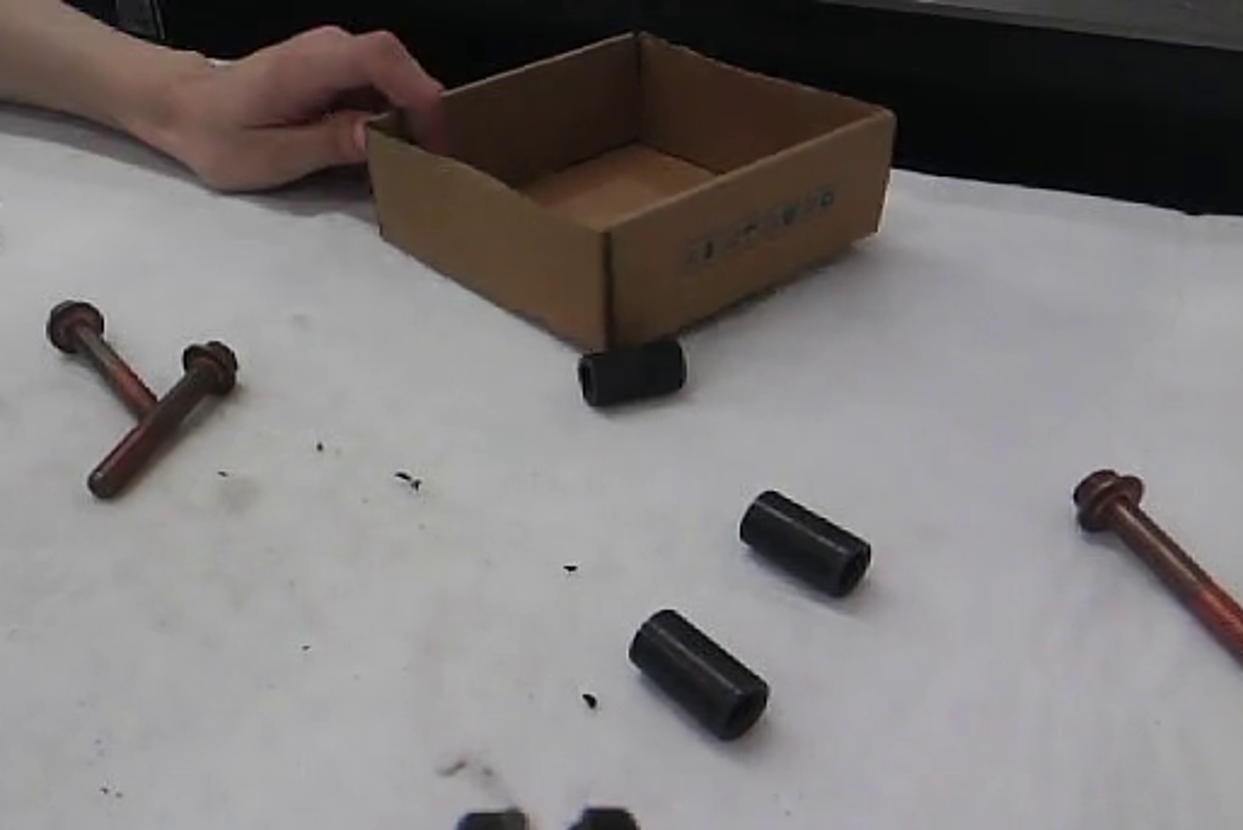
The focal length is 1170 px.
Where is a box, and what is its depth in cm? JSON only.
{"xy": [625, 187], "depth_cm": 51.3}
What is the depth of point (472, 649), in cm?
30.8
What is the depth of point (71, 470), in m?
0.362
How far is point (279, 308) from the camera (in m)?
0.431
